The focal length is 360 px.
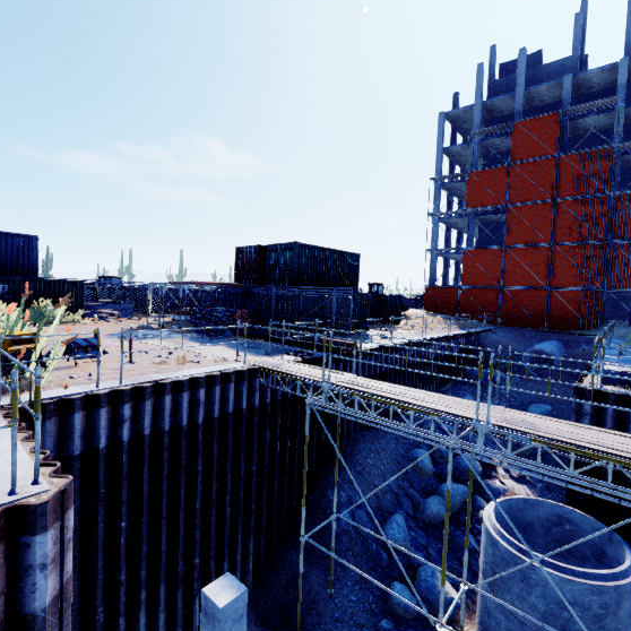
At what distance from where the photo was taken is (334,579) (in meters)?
12.2

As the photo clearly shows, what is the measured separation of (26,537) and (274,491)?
9.44 m

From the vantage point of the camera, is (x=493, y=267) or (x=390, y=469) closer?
(x=390, y=469)

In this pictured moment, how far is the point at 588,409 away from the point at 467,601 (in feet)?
23.7

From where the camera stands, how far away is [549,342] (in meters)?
28.4

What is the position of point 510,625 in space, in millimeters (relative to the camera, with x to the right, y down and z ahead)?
(4767, 7584, 8989)

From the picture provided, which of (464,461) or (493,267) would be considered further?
(493,267)

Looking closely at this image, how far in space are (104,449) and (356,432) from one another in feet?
34.9

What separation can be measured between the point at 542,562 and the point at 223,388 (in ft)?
29.7

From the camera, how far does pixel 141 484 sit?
9.02 meters

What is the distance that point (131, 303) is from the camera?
28987 millimetres

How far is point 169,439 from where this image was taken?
949 cm

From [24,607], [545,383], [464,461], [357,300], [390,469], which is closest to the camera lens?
[24,607]

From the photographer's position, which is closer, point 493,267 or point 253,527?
point 253,527

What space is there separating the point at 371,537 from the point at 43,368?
39.5 feet

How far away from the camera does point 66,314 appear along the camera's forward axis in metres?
20.8

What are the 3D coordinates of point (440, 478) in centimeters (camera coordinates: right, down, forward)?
(582, 760, 1699)

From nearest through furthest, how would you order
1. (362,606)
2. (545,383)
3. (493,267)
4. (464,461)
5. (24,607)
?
1. (24,607)
2. (362,606)
3. (464,461)
4. (545,383)
5. (493,267)

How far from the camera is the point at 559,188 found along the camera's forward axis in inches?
1275

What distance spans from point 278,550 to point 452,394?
14647 millimetres

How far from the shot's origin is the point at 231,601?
6.67 meters

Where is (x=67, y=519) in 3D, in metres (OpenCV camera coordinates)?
(-3.03, 2.49, 4.46)

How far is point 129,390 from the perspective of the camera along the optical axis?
8598 millimetres
